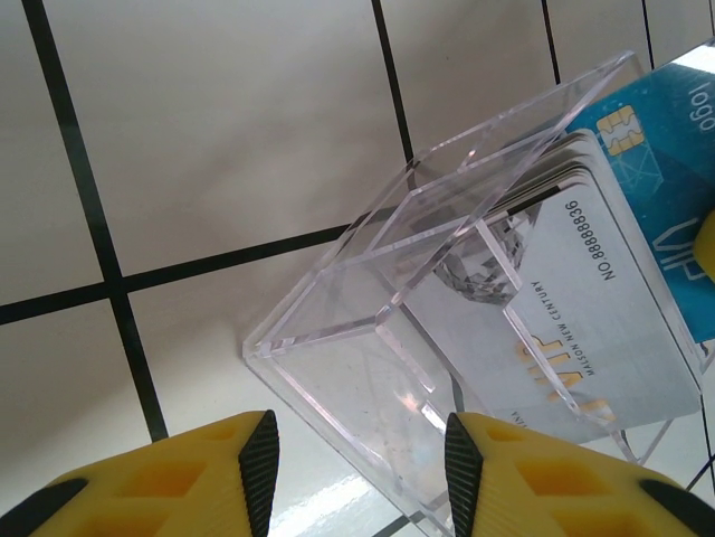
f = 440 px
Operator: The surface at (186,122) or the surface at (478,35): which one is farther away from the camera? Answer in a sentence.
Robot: The surface at (478,35) is the farther one.
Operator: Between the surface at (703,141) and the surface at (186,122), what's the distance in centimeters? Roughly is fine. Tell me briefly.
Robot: Around 13 centimetres, point to point.
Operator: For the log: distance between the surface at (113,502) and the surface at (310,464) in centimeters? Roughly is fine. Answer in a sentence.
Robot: My estimate is 8 centimetres.
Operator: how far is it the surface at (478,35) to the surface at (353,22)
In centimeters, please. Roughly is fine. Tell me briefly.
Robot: Around 6 centimetres, point to point.
